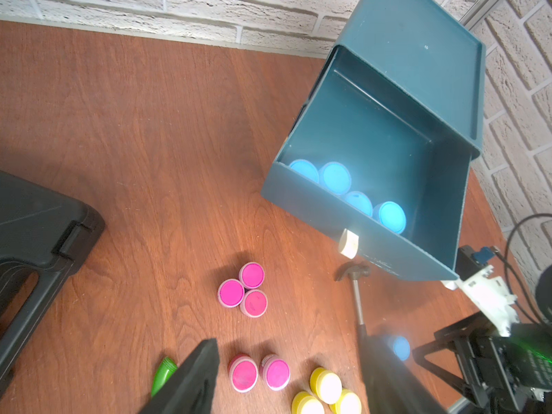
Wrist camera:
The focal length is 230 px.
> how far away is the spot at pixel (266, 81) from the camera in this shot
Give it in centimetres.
Approximately 47.2 cm
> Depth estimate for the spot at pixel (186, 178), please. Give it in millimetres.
Approximately 366 mm
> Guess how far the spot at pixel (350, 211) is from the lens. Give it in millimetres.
Approximately 192 mm
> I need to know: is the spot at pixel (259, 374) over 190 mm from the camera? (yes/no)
Yes
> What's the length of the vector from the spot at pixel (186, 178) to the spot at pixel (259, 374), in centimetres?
Approximately 28.0 cm
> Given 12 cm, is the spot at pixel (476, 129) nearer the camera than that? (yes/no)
No
